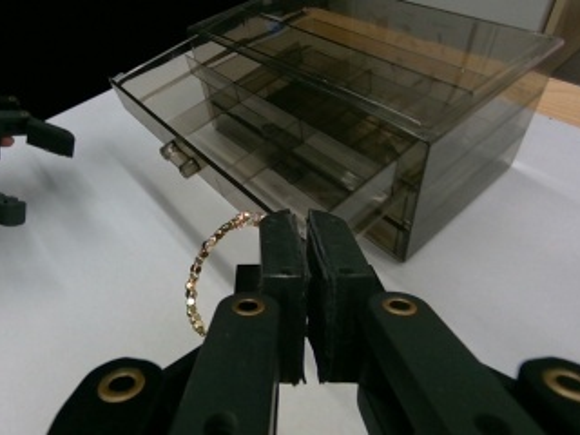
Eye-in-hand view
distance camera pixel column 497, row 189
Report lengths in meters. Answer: 0.313 m
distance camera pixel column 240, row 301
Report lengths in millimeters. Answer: 71 mm
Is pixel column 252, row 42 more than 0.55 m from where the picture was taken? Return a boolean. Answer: false
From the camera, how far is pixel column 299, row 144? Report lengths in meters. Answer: 0.281 m
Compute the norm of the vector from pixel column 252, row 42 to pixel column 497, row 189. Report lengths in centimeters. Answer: 23.8 cm
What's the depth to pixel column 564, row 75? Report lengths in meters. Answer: 1.433 m
